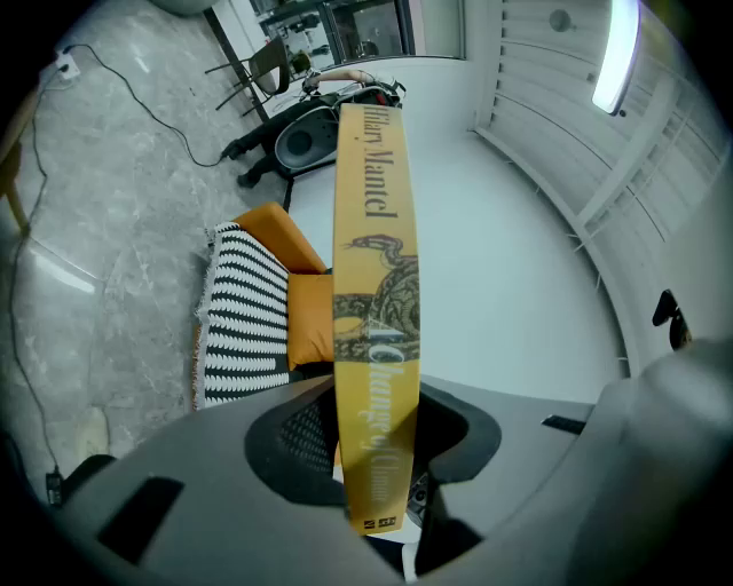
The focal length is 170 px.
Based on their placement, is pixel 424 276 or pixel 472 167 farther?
pixel 472 167

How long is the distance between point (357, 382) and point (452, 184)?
185.3 cm

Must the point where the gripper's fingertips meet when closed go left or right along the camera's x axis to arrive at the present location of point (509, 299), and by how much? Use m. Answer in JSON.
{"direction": "right", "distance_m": 0.901}

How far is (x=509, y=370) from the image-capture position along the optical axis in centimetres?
78.0

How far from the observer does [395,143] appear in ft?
0.275

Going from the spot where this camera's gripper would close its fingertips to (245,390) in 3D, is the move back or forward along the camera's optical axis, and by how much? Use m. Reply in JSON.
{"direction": "forward", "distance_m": 0.334}

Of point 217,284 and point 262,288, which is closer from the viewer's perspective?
point 217,284

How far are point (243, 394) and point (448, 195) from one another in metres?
1.857

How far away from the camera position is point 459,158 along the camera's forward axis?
1.501m

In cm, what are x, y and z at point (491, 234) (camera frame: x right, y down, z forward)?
(95.3, -45.2, 112.6)

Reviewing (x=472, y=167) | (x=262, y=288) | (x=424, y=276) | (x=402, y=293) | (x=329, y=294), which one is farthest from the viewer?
(x=472, y=167)

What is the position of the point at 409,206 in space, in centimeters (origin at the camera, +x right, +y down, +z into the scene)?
(2.1, -4.4, 8.2)

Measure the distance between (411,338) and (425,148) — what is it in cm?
240.4

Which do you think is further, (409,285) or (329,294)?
(329,294)

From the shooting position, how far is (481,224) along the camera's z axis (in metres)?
1.169

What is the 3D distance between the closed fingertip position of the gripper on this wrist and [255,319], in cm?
63.6

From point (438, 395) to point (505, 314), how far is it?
1168 millimetres

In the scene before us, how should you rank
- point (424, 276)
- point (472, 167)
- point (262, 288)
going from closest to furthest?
point (262, 288), point (424, 276), point (472, 167)

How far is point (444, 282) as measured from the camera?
1.053m

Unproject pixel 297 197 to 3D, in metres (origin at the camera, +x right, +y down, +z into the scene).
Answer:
(-0.755, -1.025, 1.643)

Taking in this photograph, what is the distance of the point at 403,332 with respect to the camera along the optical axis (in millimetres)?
78

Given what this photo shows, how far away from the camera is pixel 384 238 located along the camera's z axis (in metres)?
0.080

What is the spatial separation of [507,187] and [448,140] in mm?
1028

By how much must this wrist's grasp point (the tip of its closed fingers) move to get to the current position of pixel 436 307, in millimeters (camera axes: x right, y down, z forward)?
(410, 35, 892)

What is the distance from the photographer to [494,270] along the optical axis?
3.350 ft

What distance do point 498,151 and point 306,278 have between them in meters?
2.606

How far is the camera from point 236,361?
0.449 m
